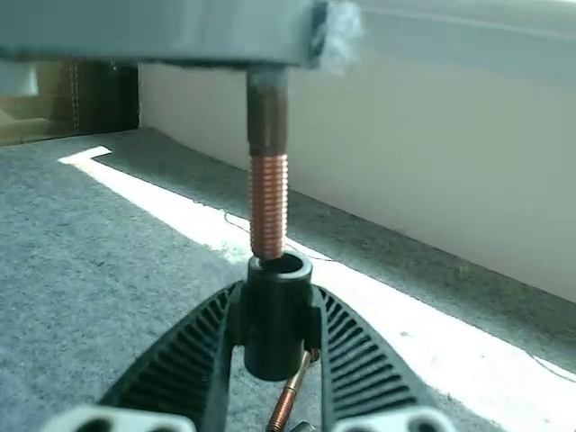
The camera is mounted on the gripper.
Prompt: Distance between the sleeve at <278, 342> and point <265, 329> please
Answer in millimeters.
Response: 5

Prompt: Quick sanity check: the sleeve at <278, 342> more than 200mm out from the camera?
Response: no

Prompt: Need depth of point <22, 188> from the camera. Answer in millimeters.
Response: 475

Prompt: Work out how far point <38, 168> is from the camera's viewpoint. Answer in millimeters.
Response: 530

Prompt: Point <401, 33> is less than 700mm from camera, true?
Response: yes

